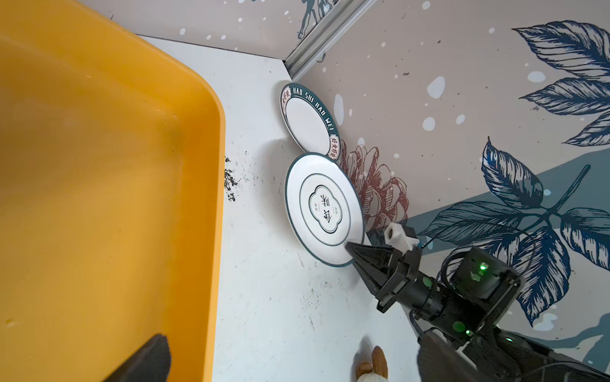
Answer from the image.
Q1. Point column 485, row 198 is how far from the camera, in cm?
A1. 49.1 centimeters

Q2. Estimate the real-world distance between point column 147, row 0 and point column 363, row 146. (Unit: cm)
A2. 45.7 centimeters

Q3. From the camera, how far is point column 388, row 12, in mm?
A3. 516 millimeters

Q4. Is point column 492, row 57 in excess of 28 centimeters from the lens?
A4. yes

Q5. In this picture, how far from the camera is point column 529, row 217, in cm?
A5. 46.1 centimeters

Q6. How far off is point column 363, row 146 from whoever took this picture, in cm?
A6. 60.6 centimeters

